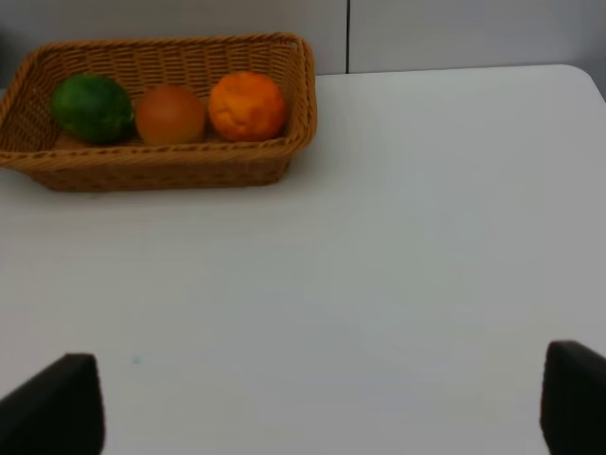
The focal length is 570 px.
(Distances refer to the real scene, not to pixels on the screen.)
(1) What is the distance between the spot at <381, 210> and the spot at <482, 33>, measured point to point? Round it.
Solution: around 26 centimetres
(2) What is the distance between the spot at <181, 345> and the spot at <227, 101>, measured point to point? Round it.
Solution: around 24 centimetres
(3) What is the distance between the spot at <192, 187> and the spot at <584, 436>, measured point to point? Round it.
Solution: around 48 centimetres
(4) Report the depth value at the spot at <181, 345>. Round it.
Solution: around 43 centimetres
